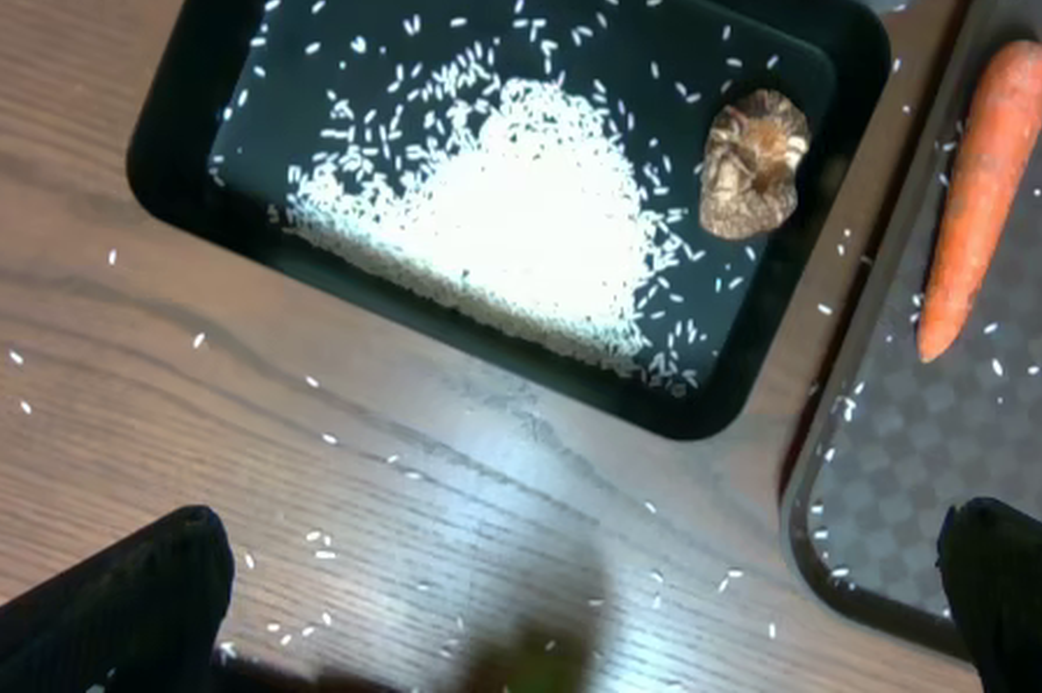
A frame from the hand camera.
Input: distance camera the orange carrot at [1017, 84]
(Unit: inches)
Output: 11.8 in.
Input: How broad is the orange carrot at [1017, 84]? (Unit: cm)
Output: 2.4 cm.
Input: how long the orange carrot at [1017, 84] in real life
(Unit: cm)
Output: 13.7 cm.
